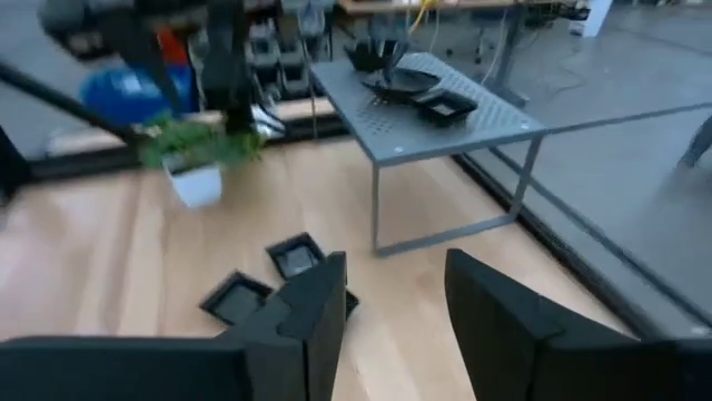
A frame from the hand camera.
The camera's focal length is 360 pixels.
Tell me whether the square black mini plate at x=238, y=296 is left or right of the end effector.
left
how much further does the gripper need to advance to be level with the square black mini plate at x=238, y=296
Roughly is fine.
0.26 m
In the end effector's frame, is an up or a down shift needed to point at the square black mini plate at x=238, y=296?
down
